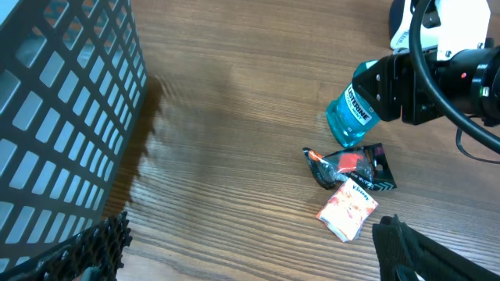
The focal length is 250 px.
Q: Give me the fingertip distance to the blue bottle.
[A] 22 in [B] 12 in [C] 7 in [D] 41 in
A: B
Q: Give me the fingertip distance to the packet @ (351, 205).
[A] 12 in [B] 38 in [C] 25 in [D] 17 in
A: A
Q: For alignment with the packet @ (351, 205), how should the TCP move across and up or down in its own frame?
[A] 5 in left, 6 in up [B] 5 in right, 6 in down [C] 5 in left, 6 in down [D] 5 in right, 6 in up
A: B
